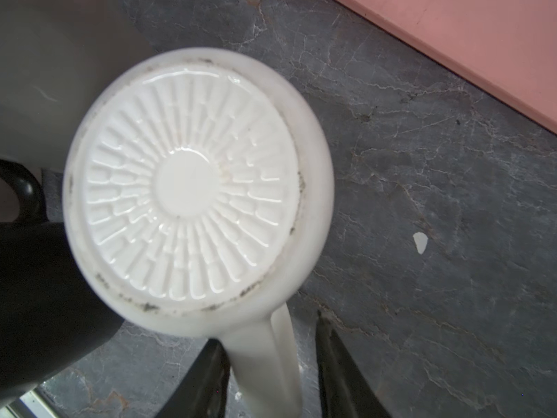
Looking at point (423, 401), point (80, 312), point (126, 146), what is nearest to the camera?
point (126, 146)

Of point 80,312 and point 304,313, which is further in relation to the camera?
point 304,313

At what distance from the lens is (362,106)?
0.158 meters

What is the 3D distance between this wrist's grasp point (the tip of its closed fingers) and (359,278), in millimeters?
79

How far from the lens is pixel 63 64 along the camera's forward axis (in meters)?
0.068

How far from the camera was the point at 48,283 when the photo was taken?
0.106m

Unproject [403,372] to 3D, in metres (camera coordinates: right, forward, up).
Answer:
(0.075, 0.148, -0.093)

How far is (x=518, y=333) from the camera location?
147 mm

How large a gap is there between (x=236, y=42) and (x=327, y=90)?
0.241 ft

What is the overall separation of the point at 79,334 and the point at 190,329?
10.0 centimetres

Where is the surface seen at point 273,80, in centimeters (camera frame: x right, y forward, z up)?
(-0.2, 7.1, 3.7)

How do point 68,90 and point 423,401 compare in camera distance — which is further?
point 423,401

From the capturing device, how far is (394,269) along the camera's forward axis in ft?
0.497

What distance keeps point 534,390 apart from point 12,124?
0.270 meters

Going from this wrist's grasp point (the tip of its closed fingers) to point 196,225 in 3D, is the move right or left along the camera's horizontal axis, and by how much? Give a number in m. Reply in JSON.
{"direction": "left", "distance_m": 0.021}

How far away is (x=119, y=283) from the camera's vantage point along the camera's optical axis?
67 mm

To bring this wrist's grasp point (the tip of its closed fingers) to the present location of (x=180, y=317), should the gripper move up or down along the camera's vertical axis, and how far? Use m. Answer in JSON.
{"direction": "up", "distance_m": 0.019}

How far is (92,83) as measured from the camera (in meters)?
0.079

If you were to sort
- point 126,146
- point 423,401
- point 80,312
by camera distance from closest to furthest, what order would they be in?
point 126,146, point 80,312, point 423,401

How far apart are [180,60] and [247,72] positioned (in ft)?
0.069

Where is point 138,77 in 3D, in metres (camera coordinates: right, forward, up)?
(-0.043, 0.069, 0.038)

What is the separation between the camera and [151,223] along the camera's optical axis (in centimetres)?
7.2

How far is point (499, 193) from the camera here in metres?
0.151

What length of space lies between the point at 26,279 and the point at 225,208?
10.0cm

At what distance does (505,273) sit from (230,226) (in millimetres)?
174

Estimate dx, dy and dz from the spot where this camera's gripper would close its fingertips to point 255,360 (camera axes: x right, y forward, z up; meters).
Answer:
(-0.004, -0.019, 0.002)

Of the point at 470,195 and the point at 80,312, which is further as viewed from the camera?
the point at 470,195
